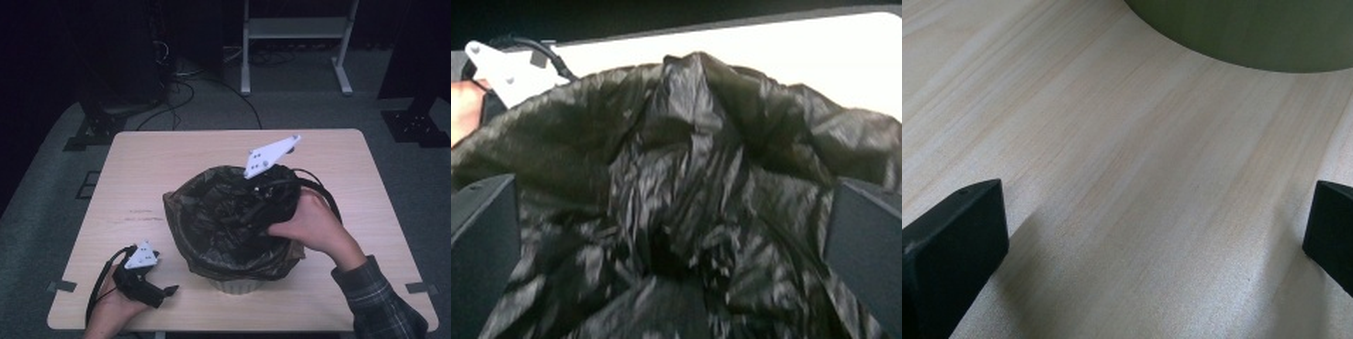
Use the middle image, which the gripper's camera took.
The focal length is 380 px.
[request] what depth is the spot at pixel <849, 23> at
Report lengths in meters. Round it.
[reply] approx. 0.55 m
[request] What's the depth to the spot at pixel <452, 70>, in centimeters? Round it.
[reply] approx. 129 cm
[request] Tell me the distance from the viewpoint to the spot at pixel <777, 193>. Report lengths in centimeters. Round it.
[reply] approx. 20 cm
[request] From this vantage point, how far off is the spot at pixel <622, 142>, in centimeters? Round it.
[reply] approx. 20 cm
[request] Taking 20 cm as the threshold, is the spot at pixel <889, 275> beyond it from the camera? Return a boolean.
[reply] false
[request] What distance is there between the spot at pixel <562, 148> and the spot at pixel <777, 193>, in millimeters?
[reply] approx. 111 mm
